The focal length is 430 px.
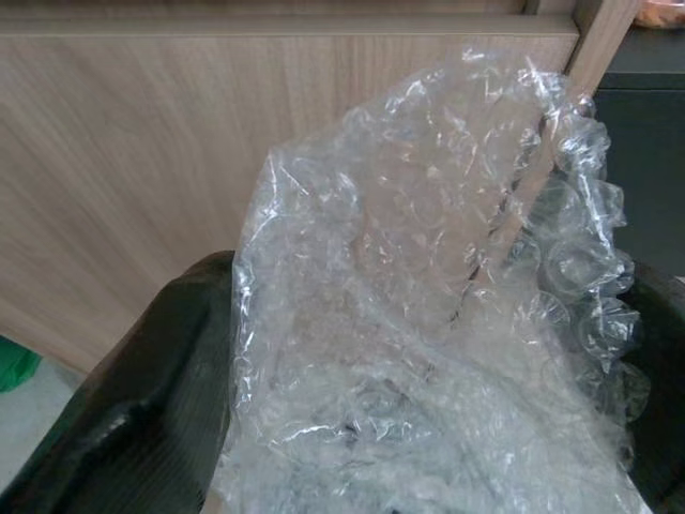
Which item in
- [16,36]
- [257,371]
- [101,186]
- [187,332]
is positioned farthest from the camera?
[101,186]

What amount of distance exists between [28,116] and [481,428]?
24.0 centimetres

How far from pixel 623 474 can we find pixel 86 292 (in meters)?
0.423

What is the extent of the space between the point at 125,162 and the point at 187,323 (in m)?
0.203

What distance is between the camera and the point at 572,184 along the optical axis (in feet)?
0.270

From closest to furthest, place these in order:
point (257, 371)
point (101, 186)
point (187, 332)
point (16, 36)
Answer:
point (187, 332), point (257, 371), point (16, 36), point (101, 186)

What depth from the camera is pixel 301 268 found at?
89mm

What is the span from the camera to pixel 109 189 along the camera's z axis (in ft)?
0.837

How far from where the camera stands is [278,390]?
0.091 meters

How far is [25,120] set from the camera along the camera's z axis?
21.1 centimetres

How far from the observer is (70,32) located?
0.170m

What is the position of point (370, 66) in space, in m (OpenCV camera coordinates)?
(0.011, -0.076, 0.177)

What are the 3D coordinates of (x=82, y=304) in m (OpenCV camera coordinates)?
(-0.253, 0.052, 0.416)

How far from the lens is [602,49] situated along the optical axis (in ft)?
0.550

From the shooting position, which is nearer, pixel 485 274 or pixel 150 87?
pixel 485 274

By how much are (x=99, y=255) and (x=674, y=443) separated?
1.158ft

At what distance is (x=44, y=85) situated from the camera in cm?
19.2

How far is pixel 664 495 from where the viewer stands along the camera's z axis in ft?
0.254

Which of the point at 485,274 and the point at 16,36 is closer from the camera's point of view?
the point at 485,274

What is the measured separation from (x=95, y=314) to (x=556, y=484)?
459 millimetres

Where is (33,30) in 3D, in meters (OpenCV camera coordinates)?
(-0.123, -0.087, 0.170)

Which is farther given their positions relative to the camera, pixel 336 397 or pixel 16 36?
pixel 16 36

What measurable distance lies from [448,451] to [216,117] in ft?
0.569
